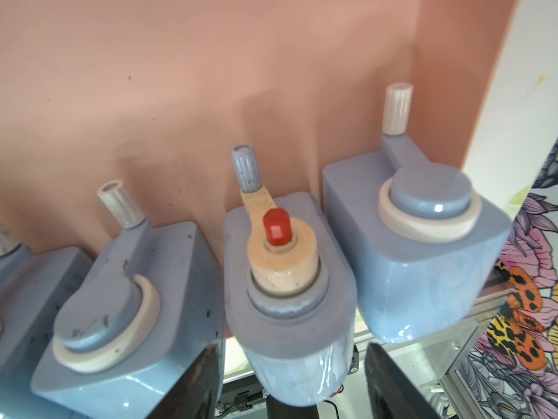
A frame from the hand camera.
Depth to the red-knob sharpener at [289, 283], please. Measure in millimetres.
79 mm
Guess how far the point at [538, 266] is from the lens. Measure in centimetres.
25.3 cm
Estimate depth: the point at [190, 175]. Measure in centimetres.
13.2 cm
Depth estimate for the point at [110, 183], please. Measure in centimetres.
12.1 cm
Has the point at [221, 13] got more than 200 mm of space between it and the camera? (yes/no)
No
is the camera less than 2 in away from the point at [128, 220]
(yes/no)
No
